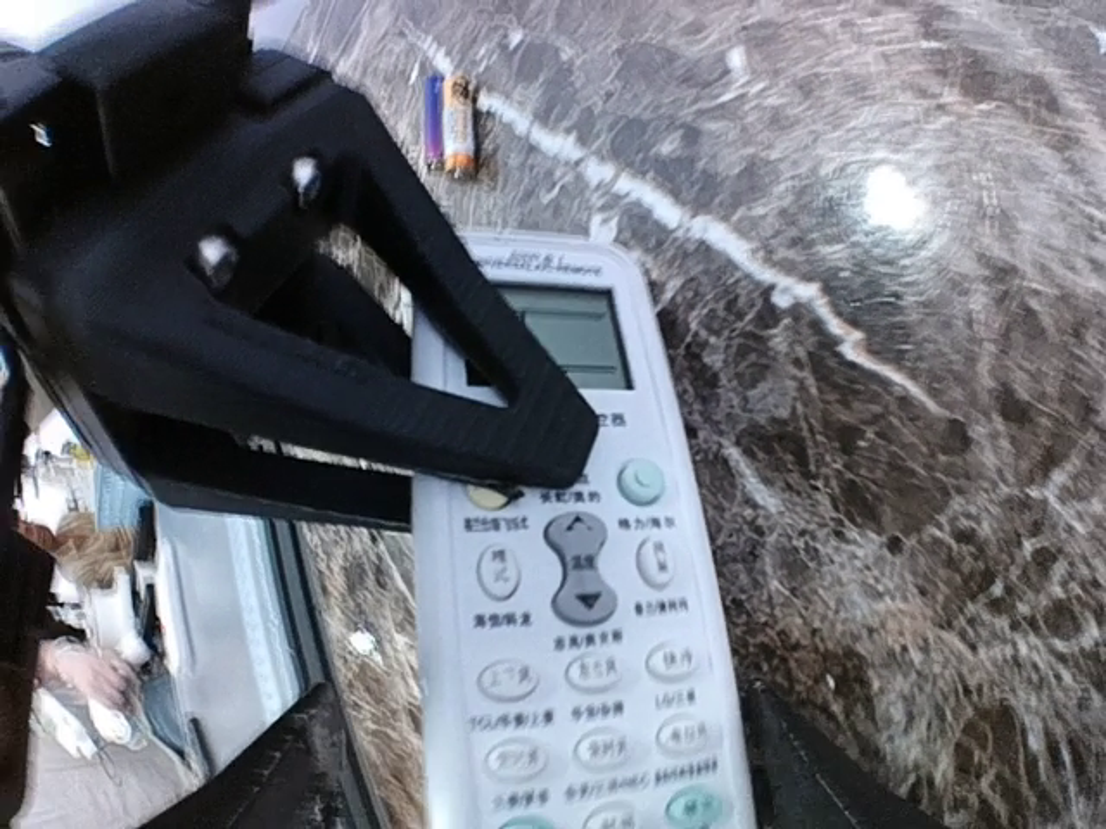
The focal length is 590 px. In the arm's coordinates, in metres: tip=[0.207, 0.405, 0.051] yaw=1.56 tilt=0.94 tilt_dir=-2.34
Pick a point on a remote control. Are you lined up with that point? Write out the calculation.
Remote control: pixel (581, 708)
Where the gripper would land, going straight down: (539, 716)
Error right in the picture ≈ 0.017 m
Error up in the picture ≈ 0.007 m
Picture right, in the arm's axes = (cos(yaw), sin(yaw)) = (cos(1.56), sin(1.56)) = (0.011, 1.000)
Picture up, in the arm's axes = (-sin(yaw), cos(yaw)) = (-1.000, 0.011)
Move = error right × picture right + error up × picture up = 0.017 × (0.011, 1.000) + 0.007 × (-1.000, 0.011) = (-0.007, 0.017) m
Goal = tip + move = (0.207, 0.405) + (-0.007, 0.017) = (0.200, 0.422) m
Distance to move = √((-0.007)² + 0.017²) = 0.018 m
Lined up (within 0.02 m)? 0.018 < 0.02, so yes
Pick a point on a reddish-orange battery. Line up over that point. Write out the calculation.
Reddish-orange battery: pixel (458, 102)
Where the gripper would land, going straight down: (539, 716)
Error right in the picture ≈ -0.066 m
Error up in the picture ≈ 0.171 m
Picture right, in the arm's axes = (cos(yaw), sin(yaw)) = (cos(1.56), sin(1.56)) = (0.011, 1.000)
Picture up, in the arm's axes = (-sin(yaw), cos(yaw)) = (-1.000, 0.011)
Move = error right × picture right + error up × picture up = -0.066 × (0.011, 1.000) + 0.171 × (-1.000, 0.011) = (-0.172, -0.064) m
Goal = tip + move = (0.207, 0.405) + (-0.172, -0.064) = (0.035, 0.341) m
Distance to move = √((-0.172)² + (-0.064)²) = 0.184 m
Lined up before the move (within 0.02 m)? 0.184 ≥ 0.02, so no
